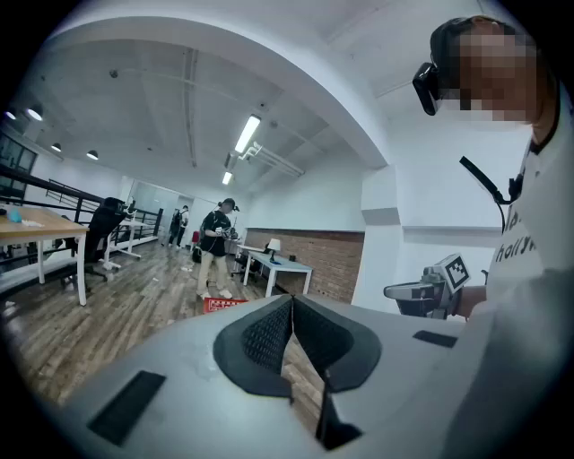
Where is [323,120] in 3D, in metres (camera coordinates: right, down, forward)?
(0.572, -1.877, 1.960)

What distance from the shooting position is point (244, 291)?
2385mm

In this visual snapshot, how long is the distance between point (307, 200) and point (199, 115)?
317.3 cm

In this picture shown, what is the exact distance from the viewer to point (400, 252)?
114.4 cm

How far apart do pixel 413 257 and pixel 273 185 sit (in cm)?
415.1

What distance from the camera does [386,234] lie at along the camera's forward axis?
1289 mm

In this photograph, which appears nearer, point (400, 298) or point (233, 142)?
point (400, 298)

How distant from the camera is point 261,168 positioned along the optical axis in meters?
3.95

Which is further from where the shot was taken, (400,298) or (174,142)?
(174,142)

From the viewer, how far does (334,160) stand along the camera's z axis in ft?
7.50

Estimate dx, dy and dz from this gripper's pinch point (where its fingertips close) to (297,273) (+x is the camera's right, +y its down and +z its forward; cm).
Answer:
(12.9, 84.7, 248.1)

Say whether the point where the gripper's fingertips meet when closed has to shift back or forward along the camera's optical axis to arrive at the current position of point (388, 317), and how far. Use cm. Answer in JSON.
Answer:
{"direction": "back", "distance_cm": 5.3}

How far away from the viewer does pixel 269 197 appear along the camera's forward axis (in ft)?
14.32

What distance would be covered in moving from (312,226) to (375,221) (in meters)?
1.17

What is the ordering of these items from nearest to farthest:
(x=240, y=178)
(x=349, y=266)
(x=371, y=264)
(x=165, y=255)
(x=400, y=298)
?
(x=400, y=298) < (x=371, y=264) < (x=349, y=266) < (x=165, y=255) < (x=240, y=178)

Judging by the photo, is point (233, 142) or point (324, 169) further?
point (233, 142)

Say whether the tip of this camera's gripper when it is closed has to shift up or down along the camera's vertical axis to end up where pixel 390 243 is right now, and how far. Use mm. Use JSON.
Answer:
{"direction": "down", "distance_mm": 105}

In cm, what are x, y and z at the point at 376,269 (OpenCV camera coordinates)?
(92.6, 44.5, 129.2)

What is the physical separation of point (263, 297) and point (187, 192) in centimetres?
517.7

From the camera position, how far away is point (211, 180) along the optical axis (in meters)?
5.19

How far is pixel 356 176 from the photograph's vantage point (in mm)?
1841

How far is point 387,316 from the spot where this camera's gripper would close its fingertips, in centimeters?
7.0

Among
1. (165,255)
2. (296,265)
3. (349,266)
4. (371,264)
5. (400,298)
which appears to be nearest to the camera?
(400,298)

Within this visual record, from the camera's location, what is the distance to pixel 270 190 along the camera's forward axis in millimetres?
4466

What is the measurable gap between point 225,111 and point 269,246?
2893 millimetres

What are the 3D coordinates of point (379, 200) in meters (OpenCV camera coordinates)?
(0.944, -0.296, 1.269)

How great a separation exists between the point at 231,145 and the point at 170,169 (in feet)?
10.91
